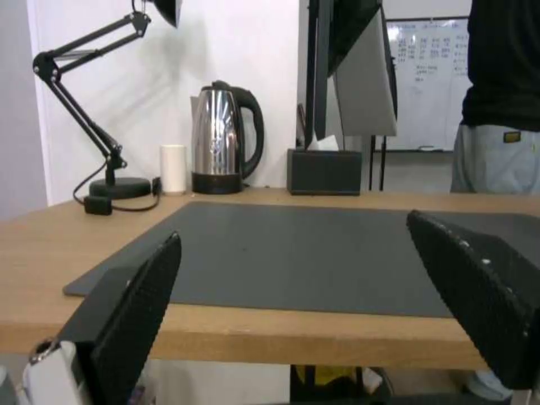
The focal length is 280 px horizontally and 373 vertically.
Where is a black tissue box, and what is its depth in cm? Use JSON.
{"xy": [315, 172], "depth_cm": 76.4}
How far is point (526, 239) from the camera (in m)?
0.462
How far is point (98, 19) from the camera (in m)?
0.840
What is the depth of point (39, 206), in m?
0.927
